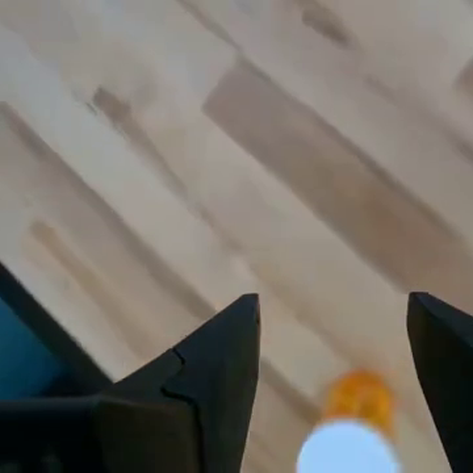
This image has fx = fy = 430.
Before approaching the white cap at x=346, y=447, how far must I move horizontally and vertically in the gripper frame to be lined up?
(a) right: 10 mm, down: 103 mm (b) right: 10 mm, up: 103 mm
(a) right: 10 mm, down: 103 mm
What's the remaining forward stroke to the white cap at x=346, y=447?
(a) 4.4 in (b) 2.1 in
(b) 2.1 in
